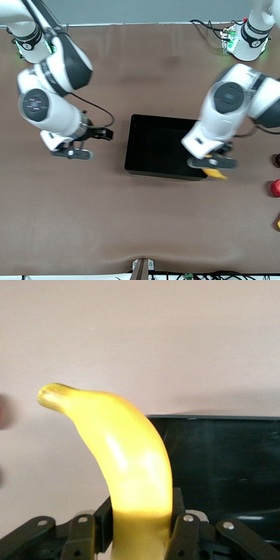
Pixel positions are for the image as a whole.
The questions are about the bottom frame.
distance camera the banana at (125,467)
(A) 399 millimeters (B) 118 millimeters (C) 177 millimeters (D) 265 millimeters
(B) 118 millimeters
Let me know the depth of pixel (124,507).
(A) 119 millimeters (B) 58 millimeters
(A) 119 millimeters
Which has the larger distance to the camera, pixel (278,421) or pixel (167,491)?
(A) pixel (278,421) (B) pixel (167,491)
(A) pixel (278,421)
distance from camera to pixel (260,394)?
(A) 181 millimeters (B) 49 millimeters (C) 348 millimeters (D) 94 millimeters
(C) 348 millimeters
